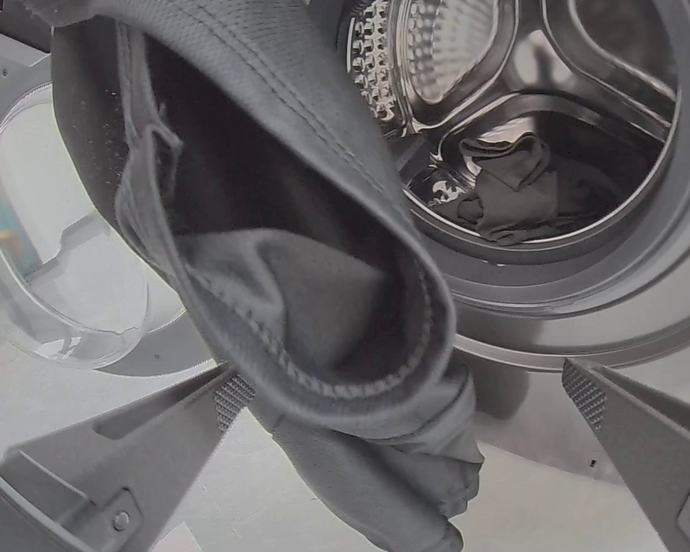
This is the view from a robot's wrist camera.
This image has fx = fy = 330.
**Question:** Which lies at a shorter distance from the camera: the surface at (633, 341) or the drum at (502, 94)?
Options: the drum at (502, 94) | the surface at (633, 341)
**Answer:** the surface at (633, 341)

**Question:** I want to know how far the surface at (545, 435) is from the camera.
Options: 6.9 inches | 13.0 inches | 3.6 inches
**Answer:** 13.0 inches

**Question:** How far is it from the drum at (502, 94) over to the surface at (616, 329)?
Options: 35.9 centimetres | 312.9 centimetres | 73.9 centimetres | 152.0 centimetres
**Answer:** 35.9 centimetres

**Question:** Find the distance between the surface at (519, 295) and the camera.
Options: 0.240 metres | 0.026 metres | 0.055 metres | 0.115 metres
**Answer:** 0.240 metres

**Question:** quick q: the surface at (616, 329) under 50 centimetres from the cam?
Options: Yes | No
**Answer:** Yes

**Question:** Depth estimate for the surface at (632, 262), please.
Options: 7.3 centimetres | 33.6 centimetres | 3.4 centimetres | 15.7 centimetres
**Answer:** 15.7 centimetres

